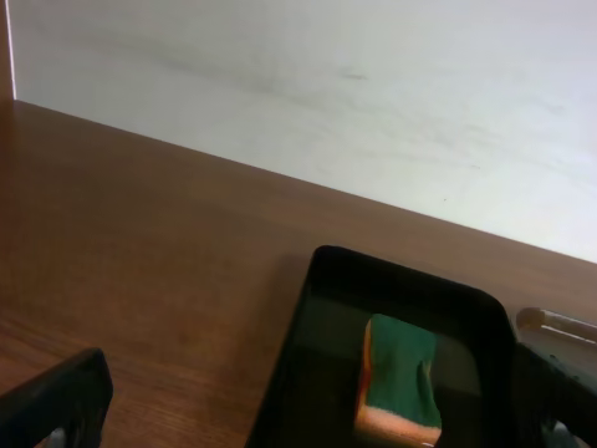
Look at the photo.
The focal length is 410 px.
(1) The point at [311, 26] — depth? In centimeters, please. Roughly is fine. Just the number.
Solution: 54
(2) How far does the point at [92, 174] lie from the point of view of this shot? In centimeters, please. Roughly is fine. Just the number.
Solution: 51
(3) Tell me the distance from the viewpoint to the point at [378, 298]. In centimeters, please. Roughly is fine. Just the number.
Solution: 41
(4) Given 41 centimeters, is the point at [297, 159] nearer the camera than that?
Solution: nope
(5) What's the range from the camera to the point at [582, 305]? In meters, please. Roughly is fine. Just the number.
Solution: 0.50
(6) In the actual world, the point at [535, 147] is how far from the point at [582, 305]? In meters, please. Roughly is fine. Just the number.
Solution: 0.22
